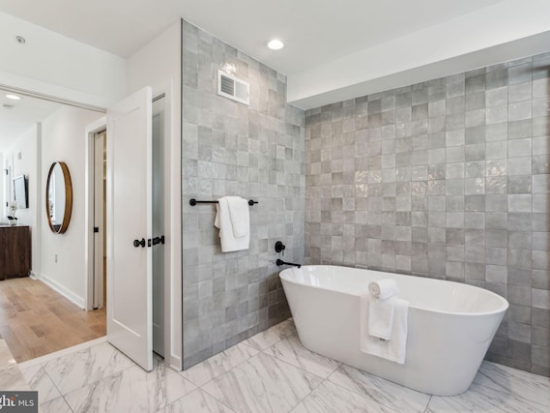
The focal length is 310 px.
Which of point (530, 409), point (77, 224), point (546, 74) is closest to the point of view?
point (530, 409)

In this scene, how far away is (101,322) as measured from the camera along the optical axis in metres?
3.16

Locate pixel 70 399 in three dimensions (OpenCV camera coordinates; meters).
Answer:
(-1.25, 1.18, 1.92)

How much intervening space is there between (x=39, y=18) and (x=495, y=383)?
401 centimetres

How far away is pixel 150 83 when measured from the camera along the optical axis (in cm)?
250

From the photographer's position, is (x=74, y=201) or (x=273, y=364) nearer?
(x=273, y=364)

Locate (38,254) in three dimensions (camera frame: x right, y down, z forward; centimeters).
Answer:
(-368, 75, 487)

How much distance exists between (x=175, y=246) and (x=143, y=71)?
1487 millimetres

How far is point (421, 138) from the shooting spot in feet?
8.69

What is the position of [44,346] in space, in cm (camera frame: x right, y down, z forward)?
(-193, 117, 263)

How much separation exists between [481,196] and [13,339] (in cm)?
409

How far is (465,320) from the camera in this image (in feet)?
5.84

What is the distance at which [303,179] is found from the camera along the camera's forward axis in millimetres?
3401

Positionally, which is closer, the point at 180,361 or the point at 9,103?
the point at 180,361

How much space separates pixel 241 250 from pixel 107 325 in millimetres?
1325

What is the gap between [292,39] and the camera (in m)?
2.48

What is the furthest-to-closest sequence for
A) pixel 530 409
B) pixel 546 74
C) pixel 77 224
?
1. pixel 77 224
2. pixel 546 74
3. pixel 530 409

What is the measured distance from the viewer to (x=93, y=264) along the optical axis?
11.4ft

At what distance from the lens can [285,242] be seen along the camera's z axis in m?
3.17

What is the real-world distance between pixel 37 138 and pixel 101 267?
106 inches

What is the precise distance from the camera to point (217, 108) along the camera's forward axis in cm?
249

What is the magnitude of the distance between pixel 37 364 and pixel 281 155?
2.61 metres

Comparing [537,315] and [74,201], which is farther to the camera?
[74,201]
